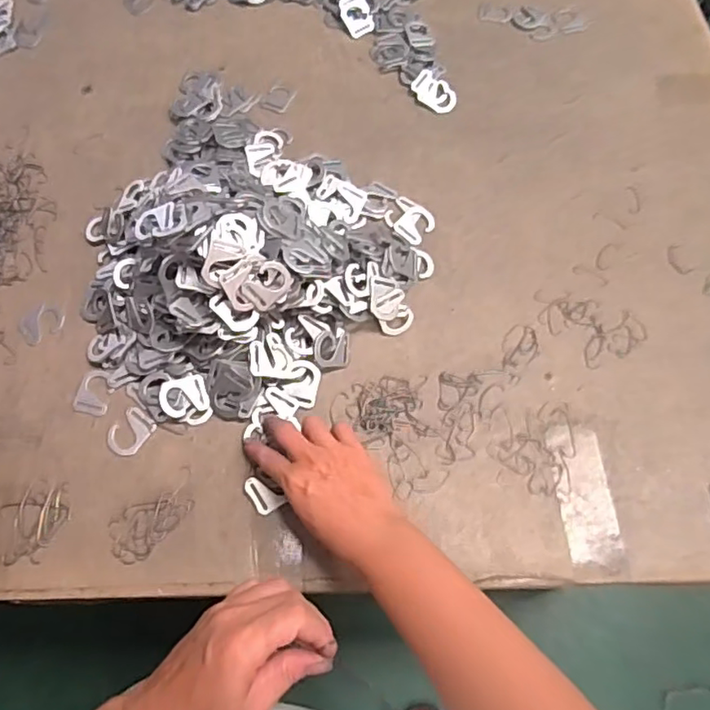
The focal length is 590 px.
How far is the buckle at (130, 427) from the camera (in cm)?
55.9
